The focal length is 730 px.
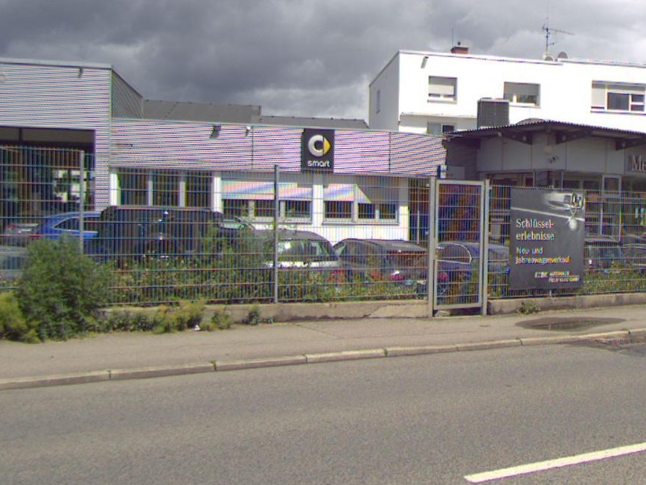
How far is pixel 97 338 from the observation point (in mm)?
8827

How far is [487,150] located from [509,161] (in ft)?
4.65

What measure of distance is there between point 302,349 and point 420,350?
4.54ft

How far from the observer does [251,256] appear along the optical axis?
428 inches

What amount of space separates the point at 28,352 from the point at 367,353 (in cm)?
354

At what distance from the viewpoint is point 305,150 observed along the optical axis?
2854cm

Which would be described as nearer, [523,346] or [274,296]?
[523,346]

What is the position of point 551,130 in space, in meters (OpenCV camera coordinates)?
(8.91, -4.20, 27.57)

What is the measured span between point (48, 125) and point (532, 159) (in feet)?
70.1

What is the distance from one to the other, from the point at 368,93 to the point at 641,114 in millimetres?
18984

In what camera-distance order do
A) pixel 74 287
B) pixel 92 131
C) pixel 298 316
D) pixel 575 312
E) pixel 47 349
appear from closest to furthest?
1. pixel 47 349
2. pixel 74 287
3. pixel 298 316
4. pixel 575 312
5. pixel 92 131

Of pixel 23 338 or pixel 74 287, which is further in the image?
pixel 74 287

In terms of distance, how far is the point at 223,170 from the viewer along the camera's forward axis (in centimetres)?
2858

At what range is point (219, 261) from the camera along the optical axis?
35.1ft

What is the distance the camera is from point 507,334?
9340 mm

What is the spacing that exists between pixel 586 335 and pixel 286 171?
20127 millimetres

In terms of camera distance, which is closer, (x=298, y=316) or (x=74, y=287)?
(x=74, y=287)

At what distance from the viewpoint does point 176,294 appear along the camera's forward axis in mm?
10095

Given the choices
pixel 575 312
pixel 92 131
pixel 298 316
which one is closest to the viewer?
pixel 298 316

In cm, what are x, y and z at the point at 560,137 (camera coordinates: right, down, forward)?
(935, -395, 2780)

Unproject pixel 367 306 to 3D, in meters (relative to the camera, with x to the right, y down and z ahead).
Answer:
(0.68, 0.92, 11.07)

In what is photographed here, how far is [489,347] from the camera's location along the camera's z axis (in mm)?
8735

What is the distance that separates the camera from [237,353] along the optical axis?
321 inches
